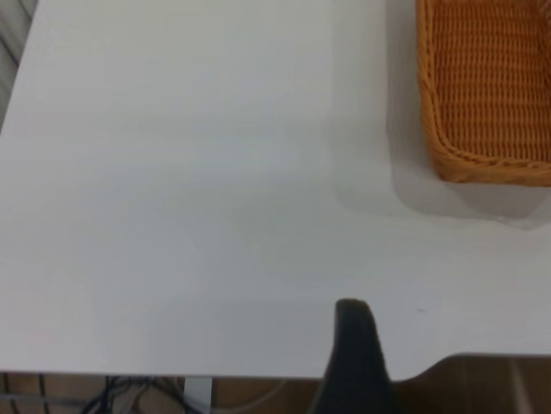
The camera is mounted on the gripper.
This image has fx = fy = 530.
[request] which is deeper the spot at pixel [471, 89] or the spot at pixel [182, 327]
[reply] spot at pixel [471, 89]
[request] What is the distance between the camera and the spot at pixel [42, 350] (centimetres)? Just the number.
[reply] 45.7
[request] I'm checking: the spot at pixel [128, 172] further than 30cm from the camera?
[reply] Yes.
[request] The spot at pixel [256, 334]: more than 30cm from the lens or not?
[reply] Yes.
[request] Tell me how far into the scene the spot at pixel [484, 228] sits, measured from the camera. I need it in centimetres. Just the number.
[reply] 50.6
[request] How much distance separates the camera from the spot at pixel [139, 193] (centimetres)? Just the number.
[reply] 51.4
